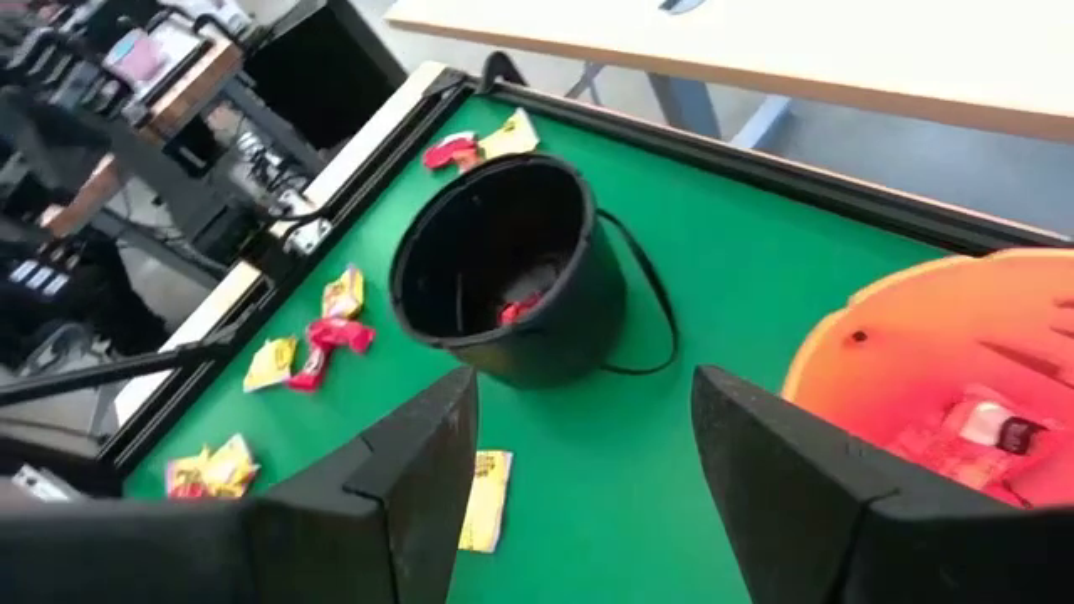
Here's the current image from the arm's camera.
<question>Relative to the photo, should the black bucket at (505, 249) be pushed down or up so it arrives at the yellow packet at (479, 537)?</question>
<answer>down</answer>
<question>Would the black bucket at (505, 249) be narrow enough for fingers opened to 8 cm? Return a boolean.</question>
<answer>False</answer>
